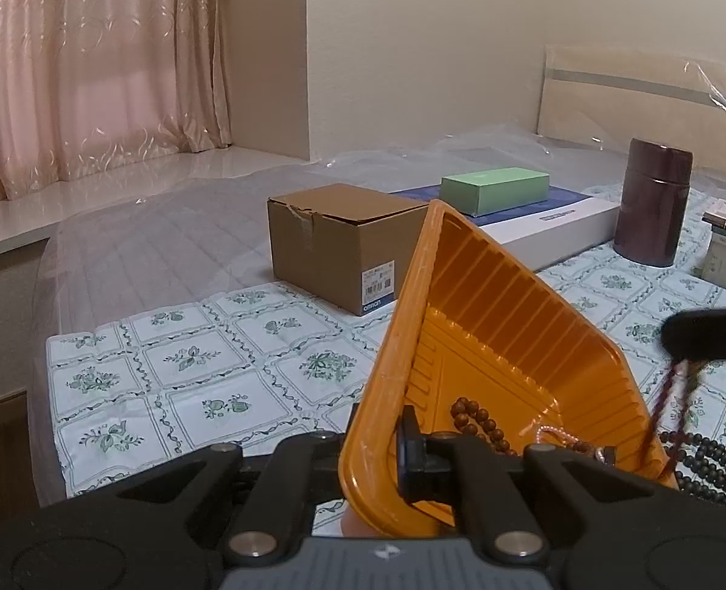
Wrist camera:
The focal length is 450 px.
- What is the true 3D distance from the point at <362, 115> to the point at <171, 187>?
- About 62.8 cm.
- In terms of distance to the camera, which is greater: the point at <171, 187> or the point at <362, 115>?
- Probably the point at <362, 115>.
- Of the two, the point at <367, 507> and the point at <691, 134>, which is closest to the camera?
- It's the point at <367, 507>.
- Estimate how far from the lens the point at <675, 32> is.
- Roughly 126.1 cm from the viewpoint.
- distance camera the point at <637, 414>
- 26.4 cm from the camera.
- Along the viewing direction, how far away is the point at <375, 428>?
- I'd estimate 10.8 cm.
